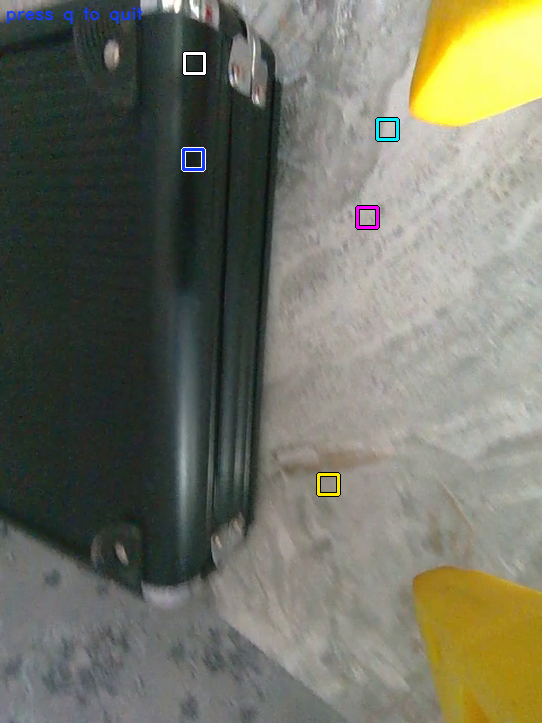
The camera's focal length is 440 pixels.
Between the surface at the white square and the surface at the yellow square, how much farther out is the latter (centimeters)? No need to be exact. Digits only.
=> 7
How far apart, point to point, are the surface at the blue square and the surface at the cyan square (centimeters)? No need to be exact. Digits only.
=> 7
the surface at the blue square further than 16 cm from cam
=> no
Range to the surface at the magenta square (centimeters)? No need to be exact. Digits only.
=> 16
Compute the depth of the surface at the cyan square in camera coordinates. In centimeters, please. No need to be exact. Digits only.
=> 15
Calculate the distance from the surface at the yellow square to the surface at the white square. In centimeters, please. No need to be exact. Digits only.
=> 16
